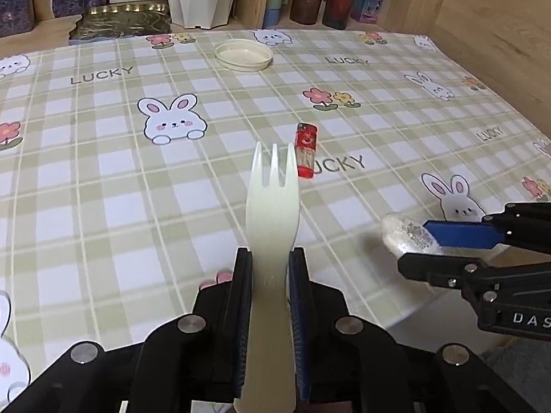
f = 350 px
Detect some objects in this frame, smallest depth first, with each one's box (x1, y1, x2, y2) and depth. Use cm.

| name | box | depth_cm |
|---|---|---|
| red lighter | [295, 123, 318, 179] | 37.9 |
| red flower | [302, 87, 332, 105] | 48.2 |

